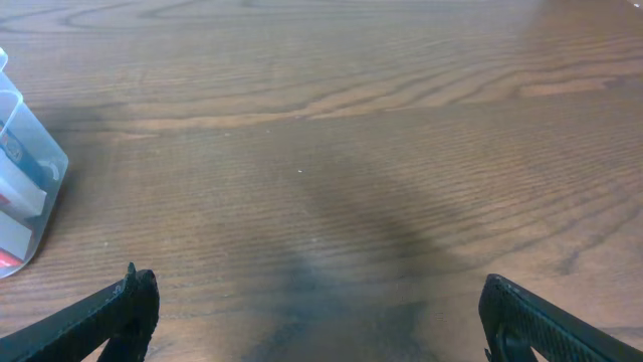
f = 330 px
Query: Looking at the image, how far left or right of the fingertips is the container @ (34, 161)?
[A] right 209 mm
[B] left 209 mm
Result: [B] left 209 mm
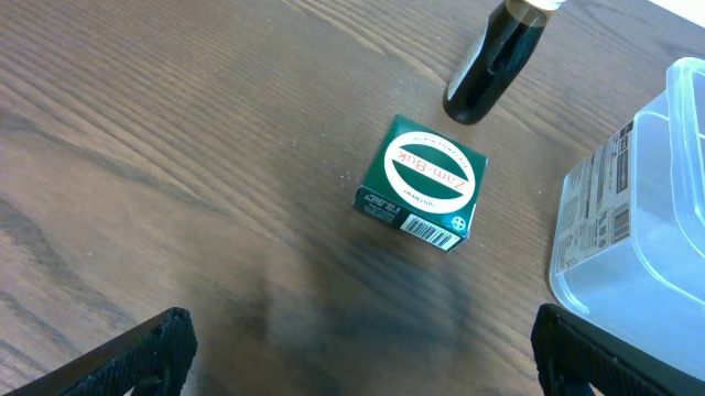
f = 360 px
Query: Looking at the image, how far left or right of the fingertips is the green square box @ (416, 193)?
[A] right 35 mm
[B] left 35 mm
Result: [A] right 35 mm
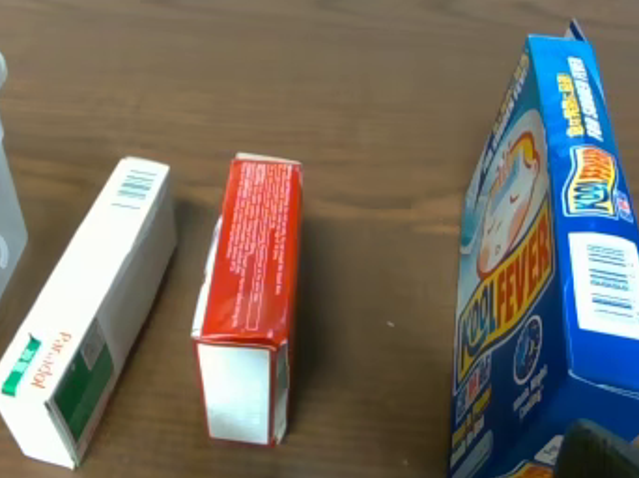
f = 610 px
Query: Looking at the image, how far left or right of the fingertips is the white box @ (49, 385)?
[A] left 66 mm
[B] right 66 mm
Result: [A] left 66 mm
